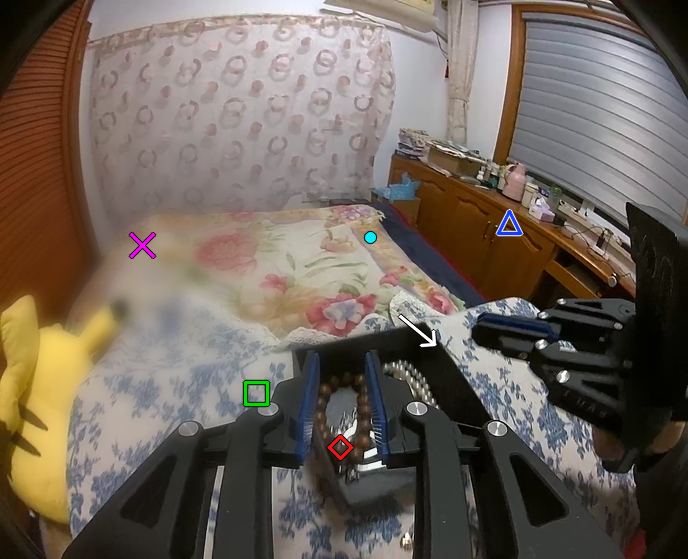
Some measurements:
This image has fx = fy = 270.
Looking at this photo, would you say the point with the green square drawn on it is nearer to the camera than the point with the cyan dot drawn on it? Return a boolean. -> True
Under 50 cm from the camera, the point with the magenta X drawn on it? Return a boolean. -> False
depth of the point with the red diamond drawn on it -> 17 cm
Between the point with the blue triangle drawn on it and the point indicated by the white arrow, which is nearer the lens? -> The point indicated by the white arrow
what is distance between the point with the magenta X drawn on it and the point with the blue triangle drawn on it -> 177 cm
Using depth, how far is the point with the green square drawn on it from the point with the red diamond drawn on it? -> 10 cm
